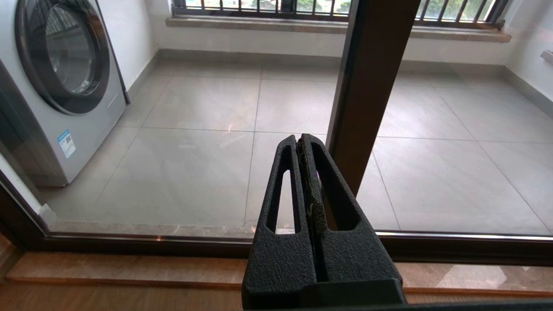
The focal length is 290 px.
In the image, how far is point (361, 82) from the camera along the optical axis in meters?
0.539

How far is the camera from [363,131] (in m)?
0.630

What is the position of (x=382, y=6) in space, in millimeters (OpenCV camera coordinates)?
(160, -226, 437)

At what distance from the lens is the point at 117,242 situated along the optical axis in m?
1.082

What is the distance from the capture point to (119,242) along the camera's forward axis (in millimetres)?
1085

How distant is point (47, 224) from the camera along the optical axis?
43.47 inches

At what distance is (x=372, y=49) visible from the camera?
0.490 meters

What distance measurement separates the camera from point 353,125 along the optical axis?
2.035 ft

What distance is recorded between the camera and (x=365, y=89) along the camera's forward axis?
0.550 m

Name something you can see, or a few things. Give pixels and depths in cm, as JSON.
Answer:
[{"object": "door track", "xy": [121, 243], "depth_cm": 108.5}]

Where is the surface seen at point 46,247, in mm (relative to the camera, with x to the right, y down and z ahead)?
(-856, 343, 1079)
